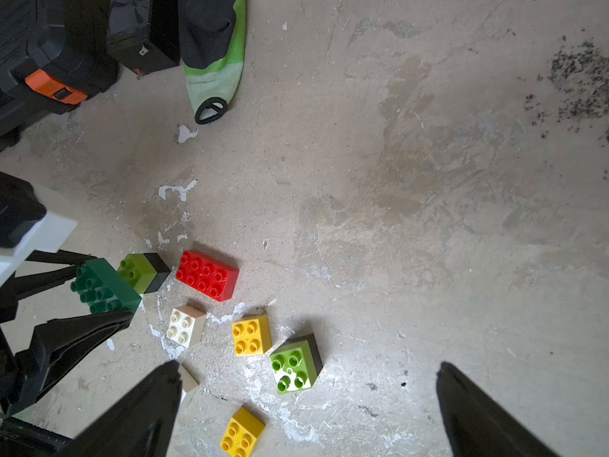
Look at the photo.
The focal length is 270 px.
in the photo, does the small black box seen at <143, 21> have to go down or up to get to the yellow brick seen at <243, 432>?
down

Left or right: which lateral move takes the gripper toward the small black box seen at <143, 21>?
left

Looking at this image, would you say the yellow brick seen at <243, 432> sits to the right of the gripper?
no

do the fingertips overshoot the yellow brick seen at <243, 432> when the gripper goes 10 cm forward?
yes

